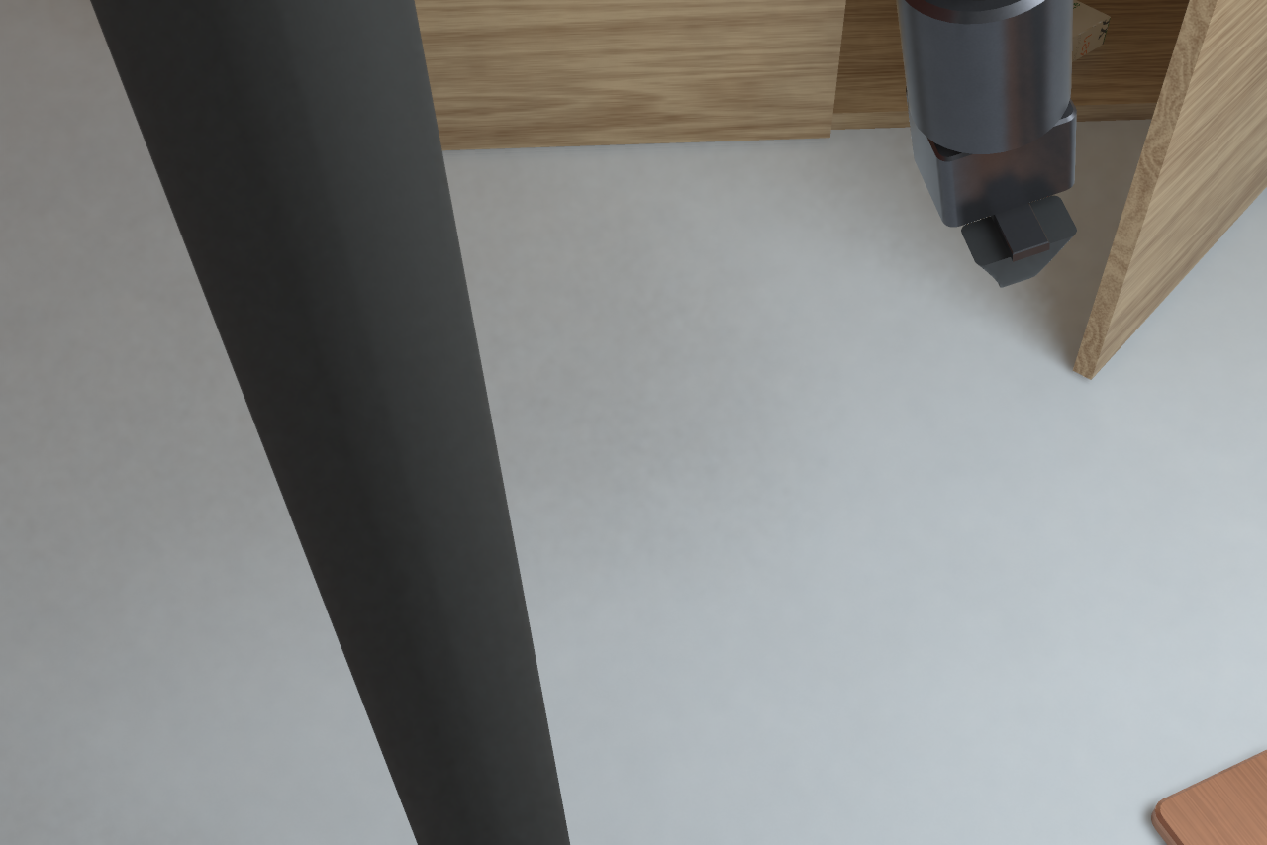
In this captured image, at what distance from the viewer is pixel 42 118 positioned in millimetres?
1158

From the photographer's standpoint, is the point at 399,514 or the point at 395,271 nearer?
the point at 395,271

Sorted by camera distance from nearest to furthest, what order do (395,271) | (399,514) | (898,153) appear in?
(395,271) < (399,514) < (898,153)

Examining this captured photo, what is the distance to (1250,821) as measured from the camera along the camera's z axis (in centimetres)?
70.3

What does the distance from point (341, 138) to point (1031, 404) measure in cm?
77.6

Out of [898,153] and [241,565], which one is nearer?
[241,565]

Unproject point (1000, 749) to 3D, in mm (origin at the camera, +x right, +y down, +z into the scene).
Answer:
(198, 177, 746)

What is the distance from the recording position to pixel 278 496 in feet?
2.861

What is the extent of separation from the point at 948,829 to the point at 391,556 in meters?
0.509

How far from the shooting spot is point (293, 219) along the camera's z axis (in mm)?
219

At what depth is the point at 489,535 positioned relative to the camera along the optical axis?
1.007 feet

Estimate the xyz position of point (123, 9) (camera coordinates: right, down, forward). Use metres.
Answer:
(-0.072, -0.058, 0.193)

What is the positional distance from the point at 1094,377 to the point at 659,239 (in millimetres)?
330

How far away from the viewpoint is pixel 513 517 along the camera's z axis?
33.80 inches

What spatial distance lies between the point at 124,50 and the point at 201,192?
0.080ft

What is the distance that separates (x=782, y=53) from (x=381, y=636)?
84.0cm

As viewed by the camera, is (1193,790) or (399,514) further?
(1193,790)

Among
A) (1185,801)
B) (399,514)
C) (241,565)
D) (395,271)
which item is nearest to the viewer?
(395,271)

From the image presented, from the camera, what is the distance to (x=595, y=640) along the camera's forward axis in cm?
79.6

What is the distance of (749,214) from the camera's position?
1.062 m

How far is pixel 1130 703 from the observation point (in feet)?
2.508

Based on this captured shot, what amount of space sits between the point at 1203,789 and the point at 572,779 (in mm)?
329

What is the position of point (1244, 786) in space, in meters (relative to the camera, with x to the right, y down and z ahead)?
(0.318, 0.189, 0.716)
